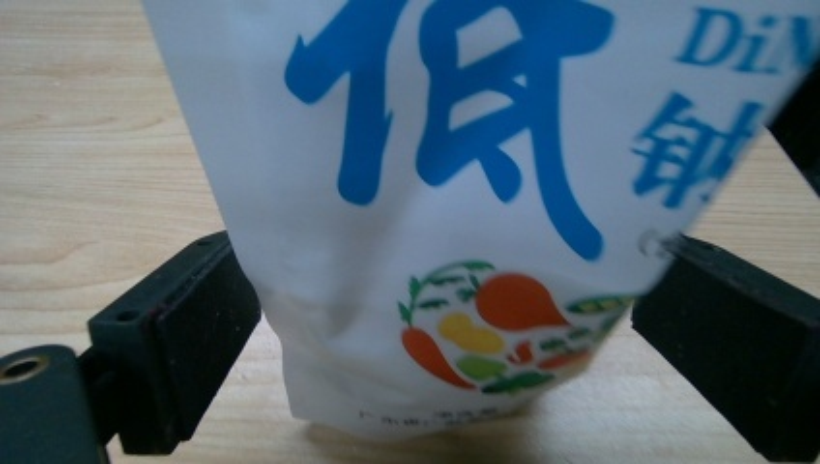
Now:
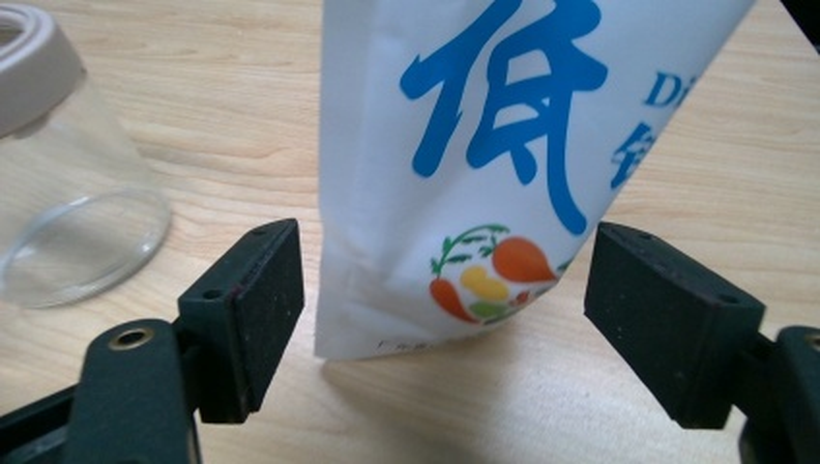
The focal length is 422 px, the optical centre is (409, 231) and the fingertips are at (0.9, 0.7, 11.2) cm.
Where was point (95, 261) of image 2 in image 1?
out of view
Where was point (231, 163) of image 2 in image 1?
[11, 275]
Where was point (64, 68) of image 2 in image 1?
out of view
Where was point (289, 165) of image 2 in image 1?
[90, 267]
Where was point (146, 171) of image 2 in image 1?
out of view
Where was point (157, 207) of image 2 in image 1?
out of view
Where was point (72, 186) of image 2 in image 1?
out of view
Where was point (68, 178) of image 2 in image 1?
out of view
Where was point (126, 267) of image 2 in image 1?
out of view
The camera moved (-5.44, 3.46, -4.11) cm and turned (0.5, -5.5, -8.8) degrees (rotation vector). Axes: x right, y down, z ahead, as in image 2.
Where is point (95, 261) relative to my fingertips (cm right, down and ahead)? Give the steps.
In image 1: out of view, so can't triangulate
Depth ≈ 17.0 cm
Right of the camera ≈ -12.8 cm
Down from the camera ≈ 1.2 cm
Offset = (right, down, depth) − fingertips = (-12.8, 1.2, 17.0) − (0.9, 0.7, 11.2) = (-13.7, 0.5, 5.8) cm
Between the fingers? no
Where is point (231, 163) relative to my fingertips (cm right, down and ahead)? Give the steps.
In image 1: (11, 275)
Lens distortion: small
Corrected for the turn = (11, 275) rotated by (-0.5, 5.5, 8.8) degrees = (79, 221)
Parallax in x = 79 − 231 = -152 px
Pixels from centre = 79 − 409 = -330 px
Depth = (focal length × move right − pixels from centre × move ahead) / parallax = (422 × (-5.44) − (-330) × (-4.11)) / (-152) = (-2295.68 − 1356.3) / (-152) = -3651.98 / (-152) = 24.0 cm
Right of the camera = (x − centre x) × depth / focal length = (231 − 409) × 24.0 / 422 = -10.1 cm
Down from the camera = (y − centre y) × depth / focal length = (163 − 231) × 24.0 / 422 = -3.9 cm
Offset = (right, down, depth) − fingertips = (-10.1, -3.9, 24.0) − (0.9, 0.7, 11.2) = (-11.0, -4.6, 12.8) cm
Between the fingers? no
